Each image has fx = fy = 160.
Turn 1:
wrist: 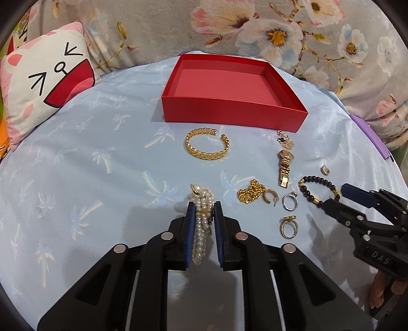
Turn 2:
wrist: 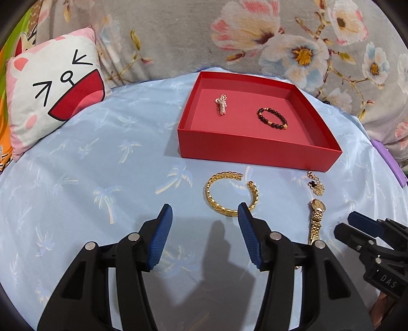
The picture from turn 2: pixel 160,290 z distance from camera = 93 mm
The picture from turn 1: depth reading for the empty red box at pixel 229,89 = 318 mm
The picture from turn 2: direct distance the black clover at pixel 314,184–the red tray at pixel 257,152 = 101 mm
